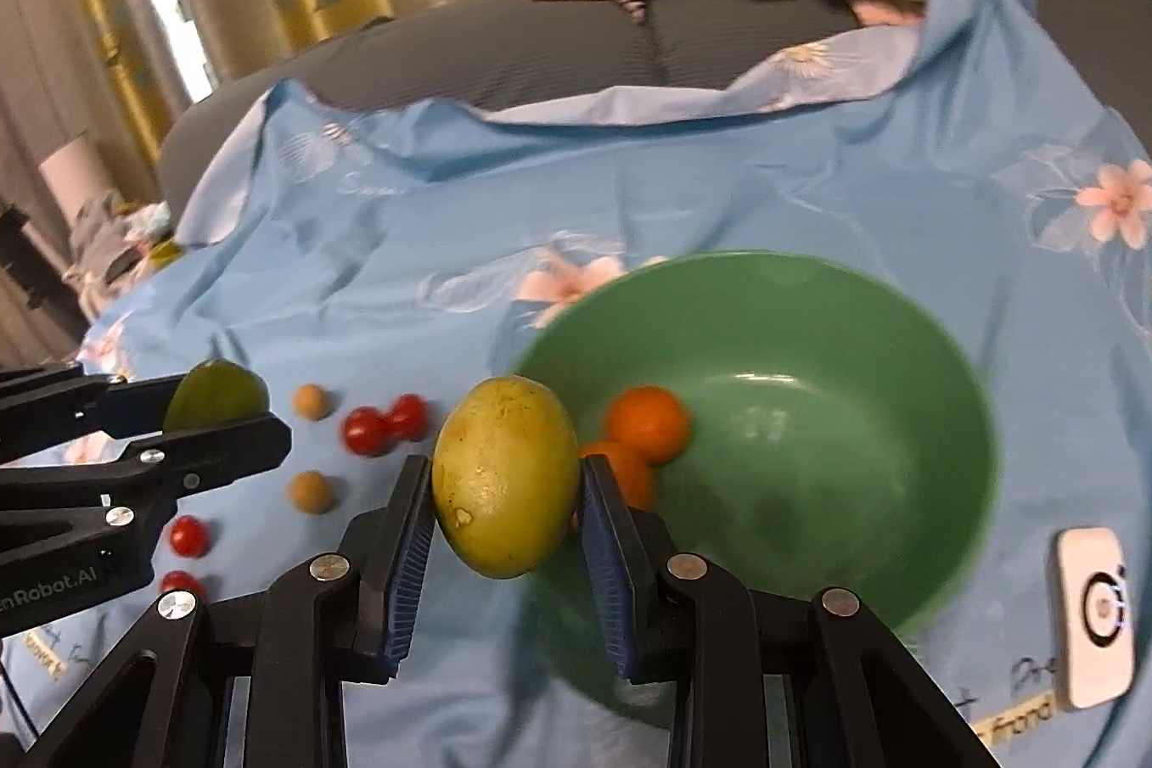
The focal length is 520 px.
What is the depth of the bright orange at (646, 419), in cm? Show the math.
Real size ≈ 4.2 cm
Edge pixels: (614, 400), (687, 445)
Size in pixels = sqrt((687 - 614)^2 + (445 - 400)^2) = 86 px
Distance from the camera = focal length * real size / size in pixels = 520 * 4.2 / 86 = 25.4 cm
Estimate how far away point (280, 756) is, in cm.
4.0
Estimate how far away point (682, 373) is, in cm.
26.9
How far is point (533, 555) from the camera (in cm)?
10.2
